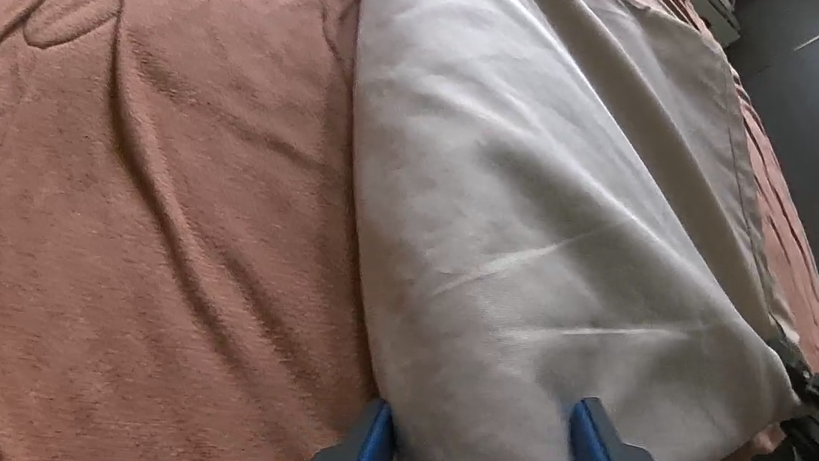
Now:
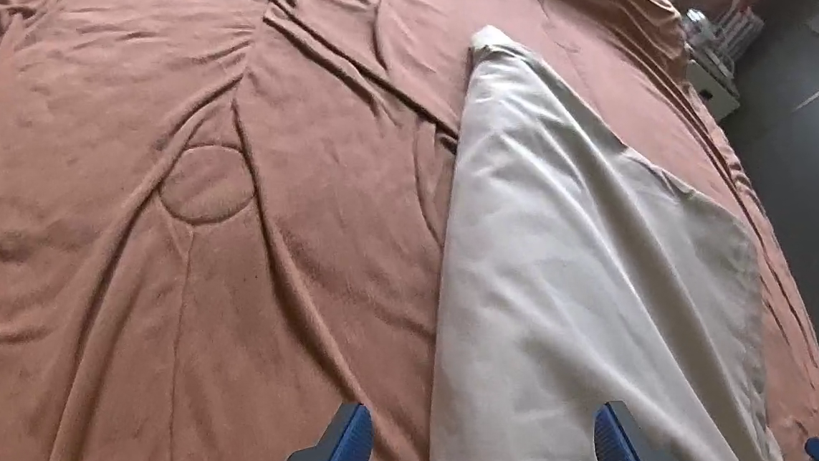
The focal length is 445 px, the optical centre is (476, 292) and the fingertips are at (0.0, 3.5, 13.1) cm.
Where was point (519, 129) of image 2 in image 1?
out of view
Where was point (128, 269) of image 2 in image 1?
out of view
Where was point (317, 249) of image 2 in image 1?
[172, 59]
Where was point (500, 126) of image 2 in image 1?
out of view
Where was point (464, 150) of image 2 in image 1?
out of view
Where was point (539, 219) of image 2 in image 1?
[475, 12]
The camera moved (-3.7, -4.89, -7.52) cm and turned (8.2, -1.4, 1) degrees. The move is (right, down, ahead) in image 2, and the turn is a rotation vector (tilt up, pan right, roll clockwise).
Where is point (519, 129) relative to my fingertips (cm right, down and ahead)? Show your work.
Match in image 1: out of view, so can't triangulate
Estimated depth ≈ 28.2 cm
Right of the camera ≈ 2.8 cm
Down from the camera ≈ -10.8 cm
Offset = (right, down, depth) − fingertips = (2.8, -10.8, 28.2) − (0.0, 3.5, 13.1) = (2.8, -14.3, 15.1) cm
If I closed now, would that point be between the fingertips? no
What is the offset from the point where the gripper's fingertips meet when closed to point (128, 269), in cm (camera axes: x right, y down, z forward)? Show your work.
Match in image 1: out of view, so can't triangulate
Estimated depth ≈ 15.6 cm
Right of the camera ≈ -15.8 cm
Down from the camera ≈ -1.1 cm
Offset = (right, down, depth) − fingertips = (-15.8, -1.1, 15.6) − (0.0, 3.5, 13.1) = (-15.8, -4.6, 2.5) cm
If I closed now, would that point be between the fingertips? no
